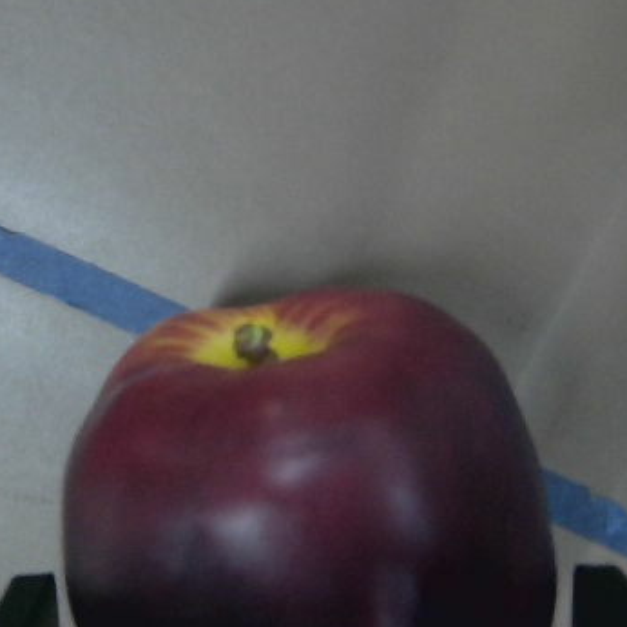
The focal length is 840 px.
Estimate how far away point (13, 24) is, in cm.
16.3
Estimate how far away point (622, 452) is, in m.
0.168
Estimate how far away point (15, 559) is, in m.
0.185
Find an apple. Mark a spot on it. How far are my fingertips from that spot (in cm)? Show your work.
Where the fingertips would meet: at (308, 588), depth ~ 16.0 cm
Apple: at (305, 524), depth ~ 11.8 cm
Ahead = object depth - fingertip depth = 11.8 - 16.0 = -4.2 cm
Right of the fingertips ~ -0.4 cm
Down from the fingertips ~ -2.4 cm
Straight-line distance = sqrt(ahead**2 + right**2 + down**2) = sqrt((-4.2)**2 + (-0.4)**2 + (-2.4)**2) = 4.9 cm
